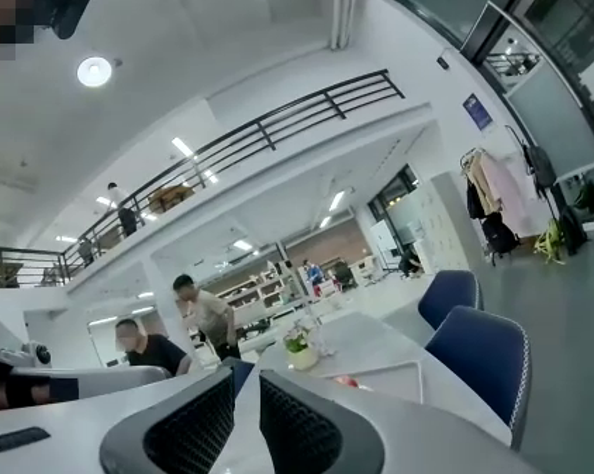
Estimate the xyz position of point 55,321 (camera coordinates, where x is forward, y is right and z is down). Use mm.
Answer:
(2508, -5120, 1677)

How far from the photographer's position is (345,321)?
1178mm

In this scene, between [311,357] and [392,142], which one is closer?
[311,357]

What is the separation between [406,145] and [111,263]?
6120 mm

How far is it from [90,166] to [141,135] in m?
1.30

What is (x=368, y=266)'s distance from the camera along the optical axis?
6435 millimetres

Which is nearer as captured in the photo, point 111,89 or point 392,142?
point 111,89

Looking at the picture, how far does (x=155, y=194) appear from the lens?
3303mm

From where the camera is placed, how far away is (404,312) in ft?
10.80

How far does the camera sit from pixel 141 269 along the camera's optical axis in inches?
134.52

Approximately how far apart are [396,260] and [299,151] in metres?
4.39

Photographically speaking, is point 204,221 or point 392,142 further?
point 392,142

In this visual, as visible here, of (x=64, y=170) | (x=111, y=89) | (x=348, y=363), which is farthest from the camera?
(x=64, y=170)

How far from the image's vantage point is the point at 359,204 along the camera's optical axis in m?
6.69

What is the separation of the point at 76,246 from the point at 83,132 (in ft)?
8.41

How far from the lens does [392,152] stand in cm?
444.2

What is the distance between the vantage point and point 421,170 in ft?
14.12

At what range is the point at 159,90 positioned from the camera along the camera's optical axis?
2.96 meters

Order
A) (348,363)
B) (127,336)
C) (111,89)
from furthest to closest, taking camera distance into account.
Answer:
(111,89)
(127,336)
(348,363)

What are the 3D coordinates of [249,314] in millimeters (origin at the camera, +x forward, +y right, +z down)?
(2872, -653, 1112)

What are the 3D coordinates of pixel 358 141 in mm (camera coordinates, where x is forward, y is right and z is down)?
(3260, 963, -1460)

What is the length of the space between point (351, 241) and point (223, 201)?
180.77 inches

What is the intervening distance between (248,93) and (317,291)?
4672 millimetres
